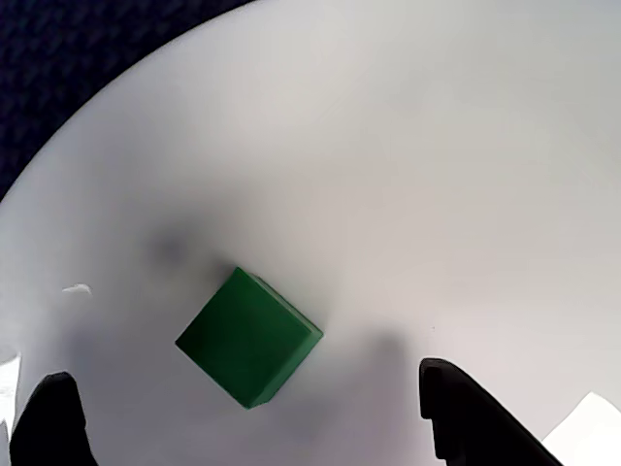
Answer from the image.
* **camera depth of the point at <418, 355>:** 123mm.
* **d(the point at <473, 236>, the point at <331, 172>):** 37mm.
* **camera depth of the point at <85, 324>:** 116mm.
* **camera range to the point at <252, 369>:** 106mm.
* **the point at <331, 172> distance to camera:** 126mm.
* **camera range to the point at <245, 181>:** 124mm.
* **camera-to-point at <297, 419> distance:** 122mm.
